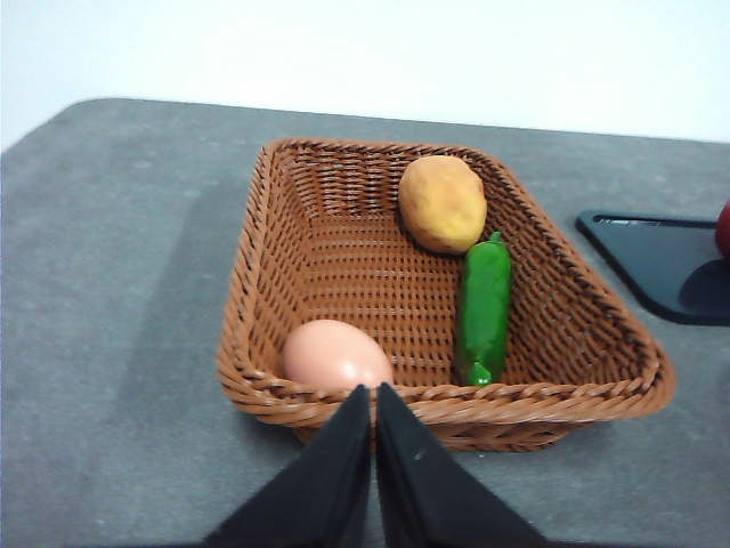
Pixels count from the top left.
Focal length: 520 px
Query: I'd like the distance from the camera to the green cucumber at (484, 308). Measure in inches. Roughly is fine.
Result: 12 inches
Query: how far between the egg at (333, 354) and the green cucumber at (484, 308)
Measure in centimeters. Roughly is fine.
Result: 10 centimeters
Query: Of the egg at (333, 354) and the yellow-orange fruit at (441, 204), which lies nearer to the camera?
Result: the egg
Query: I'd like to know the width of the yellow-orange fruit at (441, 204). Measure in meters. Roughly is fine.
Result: 0.07 meters
